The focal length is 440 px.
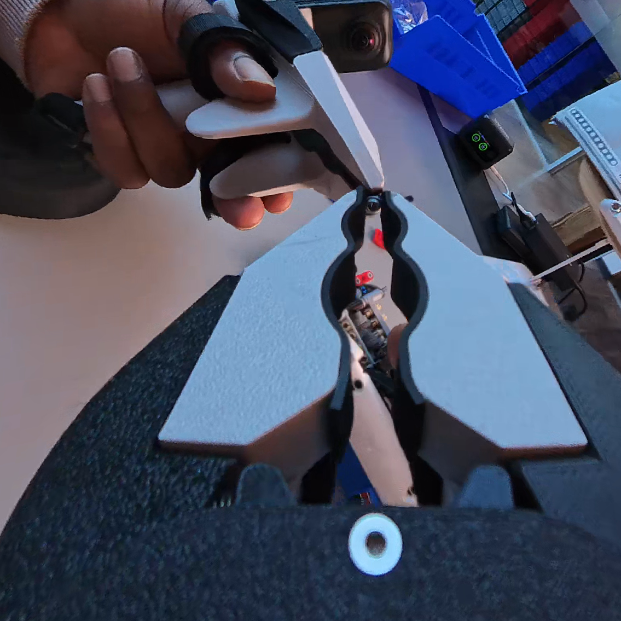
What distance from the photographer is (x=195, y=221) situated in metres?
0.290

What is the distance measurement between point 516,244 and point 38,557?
0.628m

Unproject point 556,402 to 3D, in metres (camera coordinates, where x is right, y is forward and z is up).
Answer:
(0.039, 0.068, -0.014)

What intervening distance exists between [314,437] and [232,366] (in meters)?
0.018

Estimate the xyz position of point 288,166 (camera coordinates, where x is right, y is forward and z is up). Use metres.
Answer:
(-0.009, 0.184, 0.063)

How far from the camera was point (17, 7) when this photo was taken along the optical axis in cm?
19.4

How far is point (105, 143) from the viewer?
0.194 meters

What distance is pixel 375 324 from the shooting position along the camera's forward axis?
30.8 cm

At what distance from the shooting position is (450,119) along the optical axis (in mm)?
658

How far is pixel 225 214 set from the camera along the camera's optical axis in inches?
8.06

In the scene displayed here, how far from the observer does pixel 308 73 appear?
0.155m

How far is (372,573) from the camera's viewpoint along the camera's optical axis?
0.053 metres

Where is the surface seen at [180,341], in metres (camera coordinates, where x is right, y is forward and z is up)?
(-0.023, 0.087, -0.004)

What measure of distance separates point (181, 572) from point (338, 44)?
26.9 centimetres

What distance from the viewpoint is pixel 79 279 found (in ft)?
0.779
